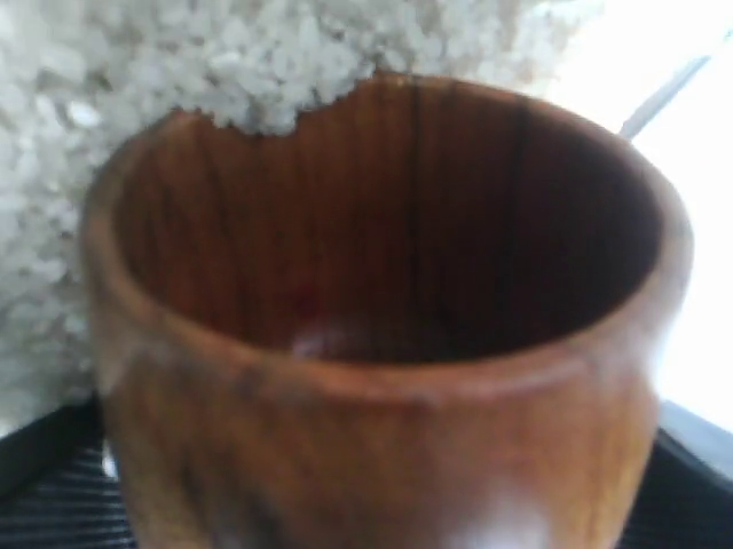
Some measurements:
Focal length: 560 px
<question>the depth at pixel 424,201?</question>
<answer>0.105 m.</answer>
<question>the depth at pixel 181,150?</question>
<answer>0.086 m.</answer>
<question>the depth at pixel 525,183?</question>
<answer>0.095 m.</answer>
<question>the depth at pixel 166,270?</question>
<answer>0.085 m.</answer>
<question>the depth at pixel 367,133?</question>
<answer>0.100 m.</answer>
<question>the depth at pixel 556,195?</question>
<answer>0.091 m.</answer>
